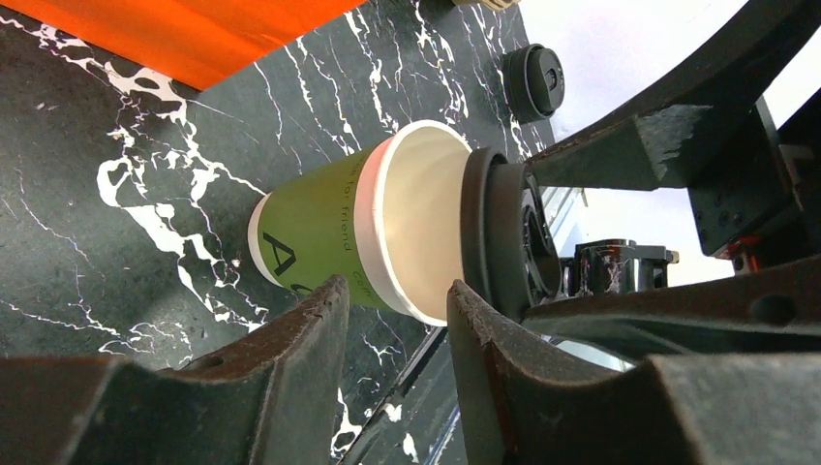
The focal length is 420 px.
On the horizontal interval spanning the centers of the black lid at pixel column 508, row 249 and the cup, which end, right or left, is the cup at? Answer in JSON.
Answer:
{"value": "left"}
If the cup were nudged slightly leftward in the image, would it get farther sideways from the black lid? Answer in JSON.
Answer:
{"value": "yes"}
